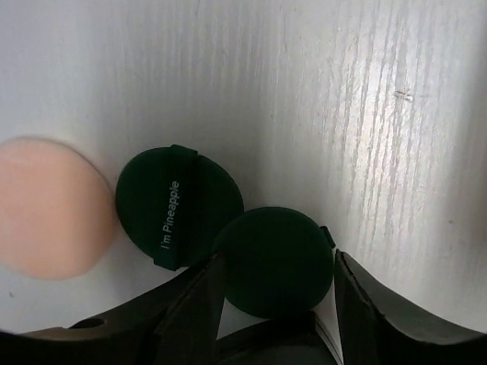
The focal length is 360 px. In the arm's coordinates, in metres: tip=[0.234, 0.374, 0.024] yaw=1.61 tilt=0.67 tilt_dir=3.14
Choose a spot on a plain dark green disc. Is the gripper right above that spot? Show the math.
Plain dark green disc: pixel (272, 255)
Going straight down, the gripper lands at: (279, 258)
Error right in the image ~ -0.003 m
Error up in the image ~ 0.003 m
Image right, in the arm's axes = (cos(yaw), sin(yaw)) = (cos(1.61), sin(1.61)) = (-0.039, 0.999)
Image up, in the arm's axes = (-sin(yaw), cos(yaw)) = (-0.999, -0.039)
Move = error right * image right + error up * image up = -0.003 * (-0.039, 0.999) + 0.003 * (-0.999, -0.039) = (-0.003, -0.003) m
Goal = tip + move = (0.234, 0.374) + (-0.003, -0.003) = (0.231, 0.371) m
Distance to move = sqrt((-0.003)**2 + (-0.003)**2) = 0.004 m
Lined up (within 0.02 m)? 0.004 < 0.02, so yes
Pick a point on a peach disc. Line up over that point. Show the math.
Peach disc: pixel (41, 209)
Going straight down, the gripper lands at: (279, 258)
Error right in the image ~ -0.096 m
Error up in the image ~ 0.021 m
Image right, in the arm's axes = (cos(yaw), sin(yaw)) = (cos(1.61), sin(1.61)) = (-0.039, 0.999)
Image up, in the arm's axes = (-sin(yaw), cos(yaw)) = (-0.999, -0.039)
Move = error right * image right + error up * image up = -0.096 * (-0.039, 0.999) + 0.021 * (-0.999, -0.039) = (-0.017, -0.097) m
Goal = tip + move = (0.234, 0.374) + (-0.017, -0.097) = (0.217, 0.277) m
Distance to move = sqrt((-0.017)**2 + (-0.097)**2) = 0.098 m
Lined up already (within 0.02 m)? 0.098 >= 0.02, so no
